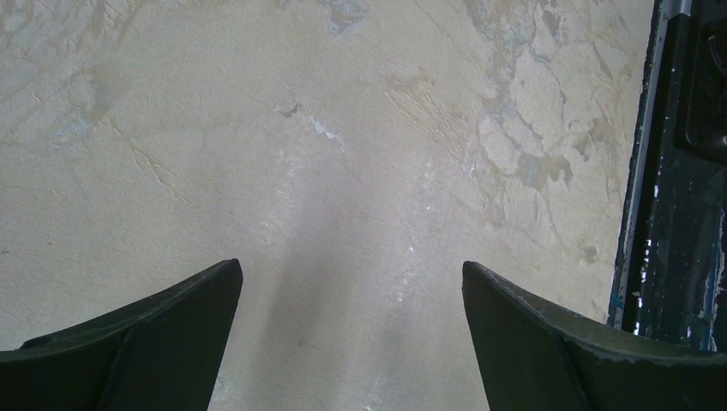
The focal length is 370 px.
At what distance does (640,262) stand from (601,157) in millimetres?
84

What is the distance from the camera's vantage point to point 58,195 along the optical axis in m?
0.19

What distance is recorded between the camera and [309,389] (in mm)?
204

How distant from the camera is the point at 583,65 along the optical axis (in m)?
0.29

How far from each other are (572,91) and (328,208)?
215mm

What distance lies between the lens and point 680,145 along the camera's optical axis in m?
0.30

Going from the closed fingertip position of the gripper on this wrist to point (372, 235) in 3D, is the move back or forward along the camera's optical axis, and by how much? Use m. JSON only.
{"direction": "forward", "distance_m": 0.079}

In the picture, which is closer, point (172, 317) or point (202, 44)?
point (172, 317)

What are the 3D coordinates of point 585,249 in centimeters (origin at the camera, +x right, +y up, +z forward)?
(15.8, -3.1, 26.8)

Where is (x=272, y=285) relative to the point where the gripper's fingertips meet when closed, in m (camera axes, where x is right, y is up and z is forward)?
(-0.047, -0.020, 0.060)

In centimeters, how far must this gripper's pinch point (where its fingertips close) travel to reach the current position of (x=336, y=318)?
7.8

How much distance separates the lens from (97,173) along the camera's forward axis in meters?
0.19

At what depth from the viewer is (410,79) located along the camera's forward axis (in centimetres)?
25.2

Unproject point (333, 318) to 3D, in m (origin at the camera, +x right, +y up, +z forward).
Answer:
(-0.020, -0.065, 0.214)

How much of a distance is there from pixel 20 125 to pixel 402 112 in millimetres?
210

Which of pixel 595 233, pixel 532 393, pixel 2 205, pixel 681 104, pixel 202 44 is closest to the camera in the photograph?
pixel 532 393

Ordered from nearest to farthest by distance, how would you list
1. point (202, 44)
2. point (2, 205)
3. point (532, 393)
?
point (532, 393) → point (2, 205) → point (202, 44)

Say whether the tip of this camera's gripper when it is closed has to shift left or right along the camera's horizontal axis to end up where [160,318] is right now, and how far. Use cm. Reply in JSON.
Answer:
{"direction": "left", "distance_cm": 4.4}

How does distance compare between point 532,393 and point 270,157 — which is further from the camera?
point 270,157

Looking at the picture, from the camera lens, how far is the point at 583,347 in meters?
0.07

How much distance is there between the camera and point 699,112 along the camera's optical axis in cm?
30.8

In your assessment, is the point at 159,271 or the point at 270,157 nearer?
the point at 159,271

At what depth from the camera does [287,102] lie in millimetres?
227

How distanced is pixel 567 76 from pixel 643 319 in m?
0.19

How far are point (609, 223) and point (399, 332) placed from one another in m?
0.18

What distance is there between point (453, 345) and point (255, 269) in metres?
0.13

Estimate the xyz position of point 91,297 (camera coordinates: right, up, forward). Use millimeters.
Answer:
(-139, -46, 184)
